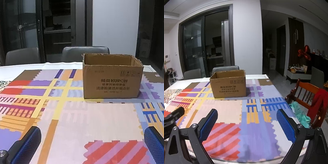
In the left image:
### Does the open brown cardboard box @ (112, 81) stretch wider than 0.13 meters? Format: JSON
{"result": true}

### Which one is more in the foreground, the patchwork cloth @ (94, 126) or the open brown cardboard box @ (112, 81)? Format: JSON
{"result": "patchwork cloth"}

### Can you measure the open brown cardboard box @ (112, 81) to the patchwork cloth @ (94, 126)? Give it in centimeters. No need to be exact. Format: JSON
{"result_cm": 19}

